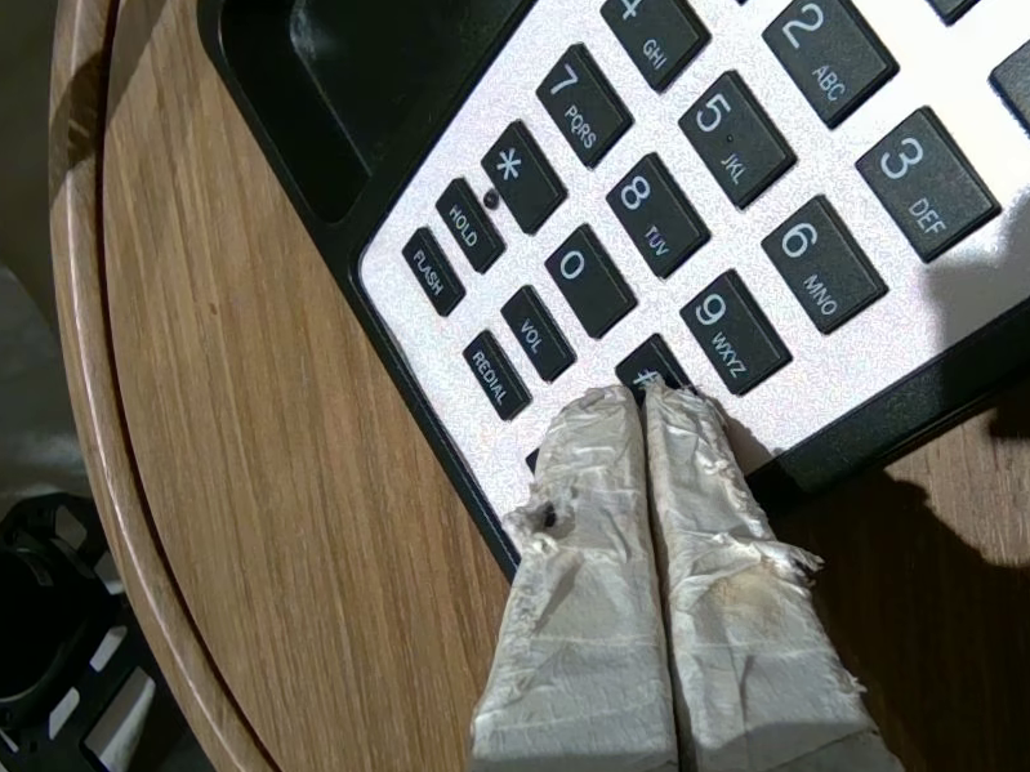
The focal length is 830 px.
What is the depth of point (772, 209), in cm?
10.6
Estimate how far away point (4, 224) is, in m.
0.433
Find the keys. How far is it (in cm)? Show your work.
Position in the image: (731, 138)
Endpoints: (704, 94), (769, 186)
Size in pixels = √((769 - 704)² + (186 - 94)²) = 113 px
True size ≈ 1.5 cm
Depth = focal length × true size / size in pixels = 830 × 1.5 / 113 = 11.0 cm
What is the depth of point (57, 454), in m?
0.558
